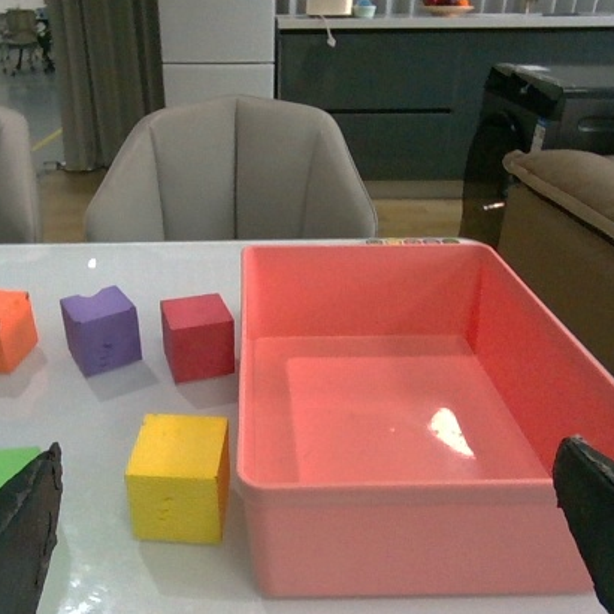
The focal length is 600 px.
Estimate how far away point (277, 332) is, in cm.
63.6
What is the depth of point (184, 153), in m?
1.053
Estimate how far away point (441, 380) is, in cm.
56.5
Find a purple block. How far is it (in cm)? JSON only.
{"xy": [100, 321], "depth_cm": 55.9}
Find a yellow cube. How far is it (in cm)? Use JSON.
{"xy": [177, 474], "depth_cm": 37.6}
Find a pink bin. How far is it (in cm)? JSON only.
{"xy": [416, 389], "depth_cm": 55.2}
